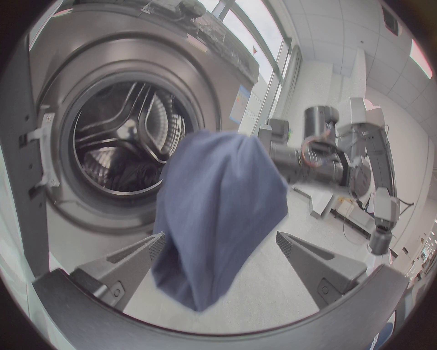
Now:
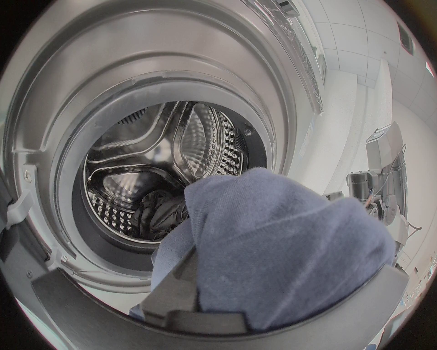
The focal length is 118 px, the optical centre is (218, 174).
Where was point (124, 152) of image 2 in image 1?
[100, 131]
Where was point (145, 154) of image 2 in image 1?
[116, 131]
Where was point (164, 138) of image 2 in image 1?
[130, 118]
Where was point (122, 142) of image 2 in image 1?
[98, 122]
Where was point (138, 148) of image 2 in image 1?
[111, 126]
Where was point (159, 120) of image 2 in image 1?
[126, 105]
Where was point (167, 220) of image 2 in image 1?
[131, 177]
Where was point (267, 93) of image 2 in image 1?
[177, 71]
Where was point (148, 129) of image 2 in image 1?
[119, 111]
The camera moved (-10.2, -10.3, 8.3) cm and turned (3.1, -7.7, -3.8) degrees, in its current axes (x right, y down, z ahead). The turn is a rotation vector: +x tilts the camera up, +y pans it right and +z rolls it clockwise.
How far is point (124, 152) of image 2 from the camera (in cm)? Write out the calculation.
Match in image 1: (100, 131)
Lens distortion: too large to triangulate
Depth ≈ 28.6 cm
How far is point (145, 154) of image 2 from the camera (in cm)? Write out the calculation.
Match in image 1: (116, 131)
Lens distortion: too large to triangulate
Depth ≈ 32.4 cm
